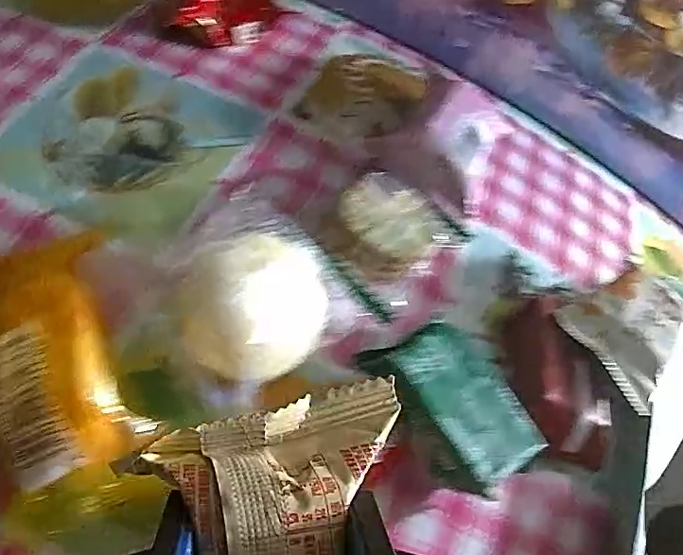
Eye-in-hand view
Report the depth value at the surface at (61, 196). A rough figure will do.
~0.25 m
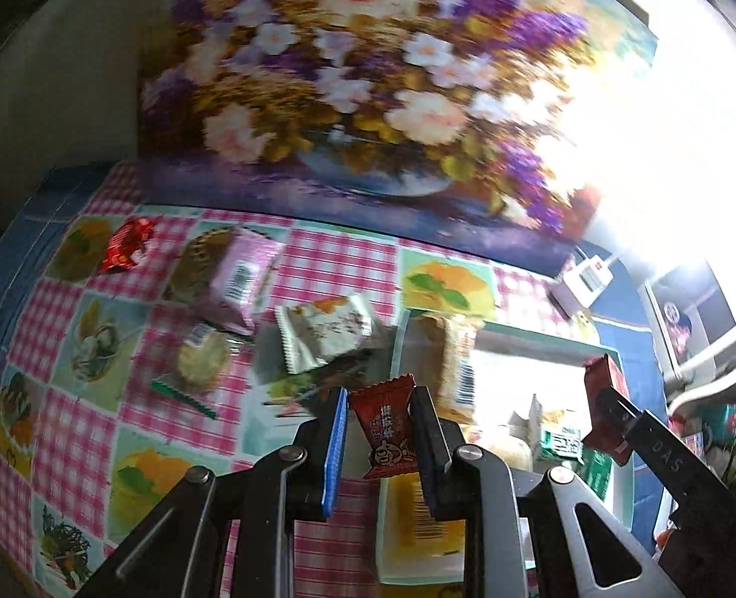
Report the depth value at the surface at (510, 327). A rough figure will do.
~0.28 m
